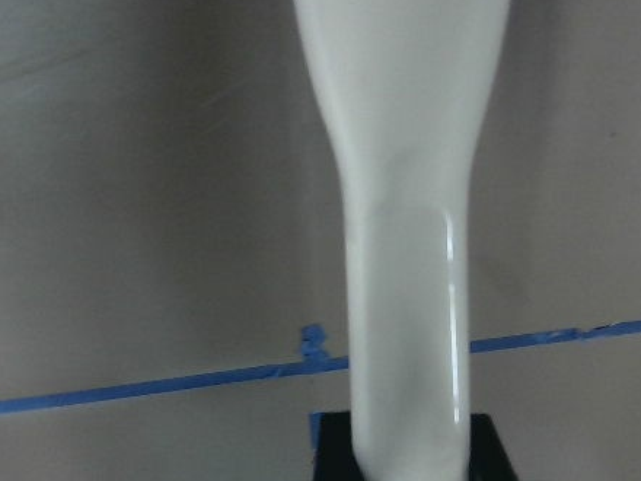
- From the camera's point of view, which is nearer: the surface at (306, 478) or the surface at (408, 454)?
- The surface at (408, 454)
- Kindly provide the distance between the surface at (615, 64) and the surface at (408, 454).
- Around 23.2 cm
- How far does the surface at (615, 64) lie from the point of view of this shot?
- Around 29.8 cm
